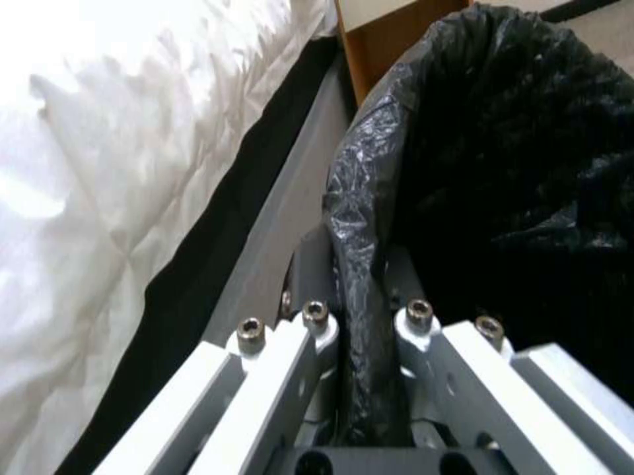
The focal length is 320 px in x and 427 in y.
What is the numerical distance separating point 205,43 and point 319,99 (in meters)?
0.585

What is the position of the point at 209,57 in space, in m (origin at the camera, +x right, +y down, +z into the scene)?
(-0.159, -0.201, 0.479)

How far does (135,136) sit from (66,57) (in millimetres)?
77

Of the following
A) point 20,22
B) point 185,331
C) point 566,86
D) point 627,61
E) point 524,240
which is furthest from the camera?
point 627,61

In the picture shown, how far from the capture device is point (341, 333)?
98mm

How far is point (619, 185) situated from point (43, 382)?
387 millimetres

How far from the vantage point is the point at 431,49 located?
140 millimetres

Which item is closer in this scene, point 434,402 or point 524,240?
point 434,402

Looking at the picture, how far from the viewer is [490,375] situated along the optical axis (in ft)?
0.228

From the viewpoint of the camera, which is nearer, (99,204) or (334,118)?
(99,204)

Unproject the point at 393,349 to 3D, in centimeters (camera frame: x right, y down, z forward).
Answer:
(2.2, 2.4, 9.2)

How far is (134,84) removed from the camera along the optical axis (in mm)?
359

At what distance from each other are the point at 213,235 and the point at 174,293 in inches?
4.38

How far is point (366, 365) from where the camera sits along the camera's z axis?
0.090m

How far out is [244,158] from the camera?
2.074ft

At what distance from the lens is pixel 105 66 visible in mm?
334

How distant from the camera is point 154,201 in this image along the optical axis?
370mm

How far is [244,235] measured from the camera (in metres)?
0.606

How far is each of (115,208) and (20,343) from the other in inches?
4.74

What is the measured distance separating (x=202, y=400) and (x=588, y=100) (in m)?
0.194

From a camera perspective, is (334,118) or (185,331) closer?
(185,331)

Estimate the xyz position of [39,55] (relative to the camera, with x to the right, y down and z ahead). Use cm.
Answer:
(-24.9, -12.3, 28.8)

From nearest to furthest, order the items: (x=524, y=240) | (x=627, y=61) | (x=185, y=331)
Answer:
(x=524, y=240)
(x=185, y=331)
(x=627, y=61)
